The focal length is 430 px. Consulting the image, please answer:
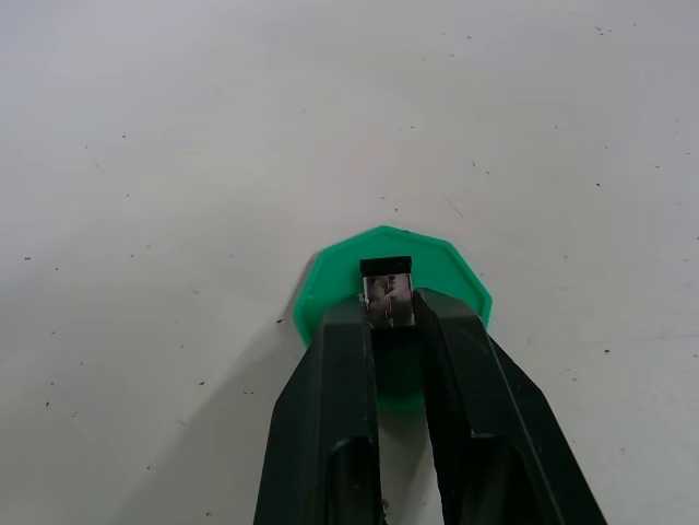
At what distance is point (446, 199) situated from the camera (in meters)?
0.13

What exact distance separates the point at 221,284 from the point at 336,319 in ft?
0.16

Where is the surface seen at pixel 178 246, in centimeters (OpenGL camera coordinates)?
(-5.0, 0.5, -12.4)

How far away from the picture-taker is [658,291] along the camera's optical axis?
0.11 metres

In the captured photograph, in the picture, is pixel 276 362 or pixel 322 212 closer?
pixel 276 362

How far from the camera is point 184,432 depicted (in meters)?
0.10

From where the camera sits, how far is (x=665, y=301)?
10.9cm

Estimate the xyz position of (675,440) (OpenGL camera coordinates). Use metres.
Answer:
(0.069, -0.038, -0.091)

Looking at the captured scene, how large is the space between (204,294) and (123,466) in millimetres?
43

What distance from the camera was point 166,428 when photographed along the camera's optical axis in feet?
0.32

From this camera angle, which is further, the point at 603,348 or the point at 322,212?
the point at 322,212

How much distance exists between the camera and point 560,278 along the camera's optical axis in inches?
4.42

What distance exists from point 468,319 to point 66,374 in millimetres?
97

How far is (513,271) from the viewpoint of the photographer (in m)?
0.11

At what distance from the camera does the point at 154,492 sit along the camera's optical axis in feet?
0.29

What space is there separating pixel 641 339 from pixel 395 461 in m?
0.07

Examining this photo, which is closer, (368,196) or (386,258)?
(386,258)

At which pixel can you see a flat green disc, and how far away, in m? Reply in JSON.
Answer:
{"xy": [439, 266], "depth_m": 0.112}
